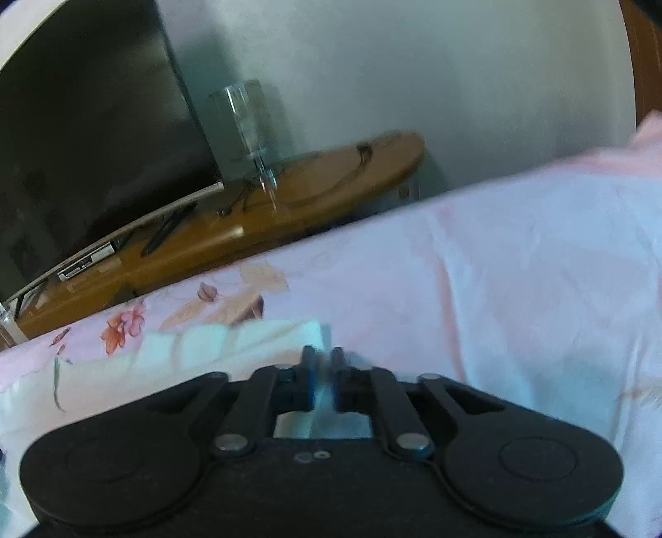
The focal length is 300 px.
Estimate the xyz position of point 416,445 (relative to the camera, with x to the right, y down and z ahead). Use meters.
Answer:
(0.019, 0.033, 0.055)

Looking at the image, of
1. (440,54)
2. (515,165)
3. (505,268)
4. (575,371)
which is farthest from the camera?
(515,165)

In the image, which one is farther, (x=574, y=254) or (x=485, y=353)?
(x=574, y=254)

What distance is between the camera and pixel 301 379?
10.1 centimetres

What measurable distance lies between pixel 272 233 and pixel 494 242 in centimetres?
39.9

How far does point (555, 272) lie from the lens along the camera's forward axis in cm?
15.4

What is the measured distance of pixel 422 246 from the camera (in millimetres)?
217

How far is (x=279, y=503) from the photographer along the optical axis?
0.041 m

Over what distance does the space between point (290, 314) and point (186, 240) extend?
48.8cm

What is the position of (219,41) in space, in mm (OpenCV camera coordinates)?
(-280, -657, 622)

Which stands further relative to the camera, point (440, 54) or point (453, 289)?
point (440, 54)

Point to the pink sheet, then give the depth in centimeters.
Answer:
(538, 269), 16.1 centimeters

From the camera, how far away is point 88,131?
507 mm

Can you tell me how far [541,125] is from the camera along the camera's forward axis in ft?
2.560

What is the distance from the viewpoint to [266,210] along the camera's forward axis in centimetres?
58.7

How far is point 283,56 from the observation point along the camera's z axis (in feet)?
2.203

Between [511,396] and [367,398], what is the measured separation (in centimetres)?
7.0

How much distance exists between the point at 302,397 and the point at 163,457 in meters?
0.057
